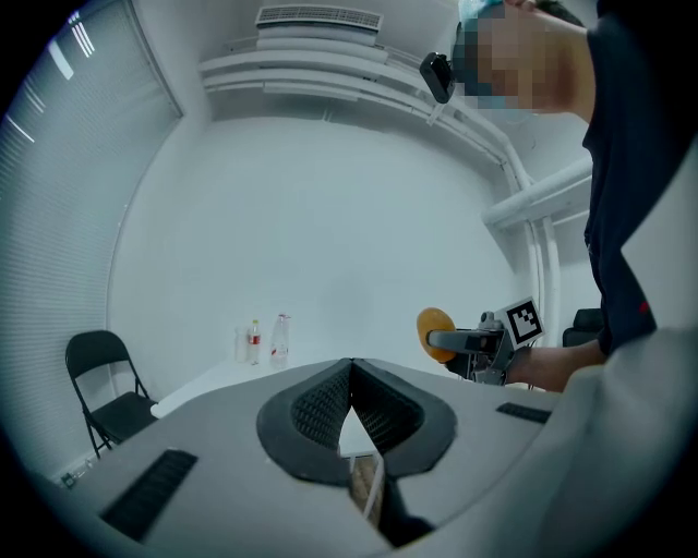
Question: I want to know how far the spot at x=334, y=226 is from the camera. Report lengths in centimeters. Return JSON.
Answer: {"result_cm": 101.8}

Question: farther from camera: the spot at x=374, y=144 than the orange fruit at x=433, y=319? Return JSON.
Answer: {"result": true}

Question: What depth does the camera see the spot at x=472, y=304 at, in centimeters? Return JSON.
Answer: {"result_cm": 116.7}

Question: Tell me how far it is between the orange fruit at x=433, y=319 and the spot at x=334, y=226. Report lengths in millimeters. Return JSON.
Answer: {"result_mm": 902}

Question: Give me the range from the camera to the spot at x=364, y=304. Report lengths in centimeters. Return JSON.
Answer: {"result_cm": 98.9}

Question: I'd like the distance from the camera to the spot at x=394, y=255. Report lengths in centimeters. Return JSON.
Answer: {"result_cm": 107.3}

